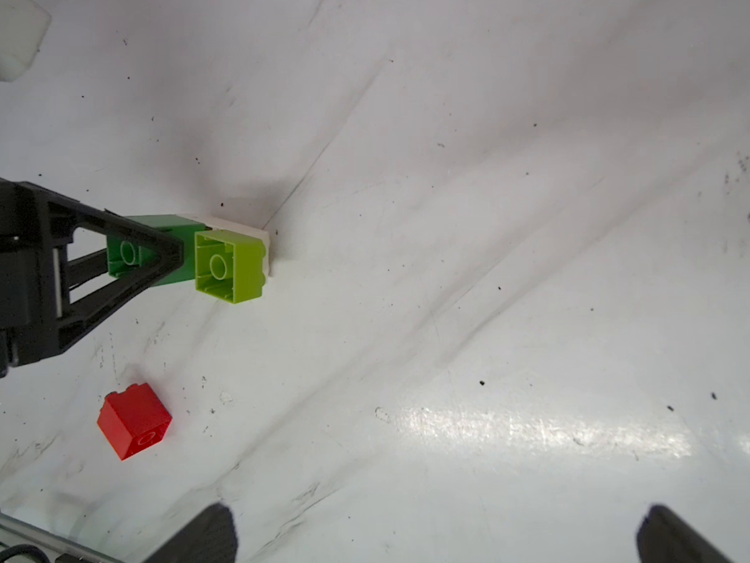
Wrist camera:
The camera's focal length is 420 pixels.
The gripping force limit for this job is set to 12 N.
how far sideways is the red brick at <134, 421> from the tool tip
I'd say 23.8 centimeters to the left.
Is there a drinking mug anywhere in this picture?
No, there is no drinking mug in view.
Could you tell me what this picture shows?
A black gripper is at green toy bricks with a white piece behind them, while a red brick lies apart on a white, grey-streaked surface.
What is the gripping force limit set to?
The gripping force limit is set to 12 N.
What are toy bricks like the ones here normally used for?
They are normally used for snapping together to build things in play.
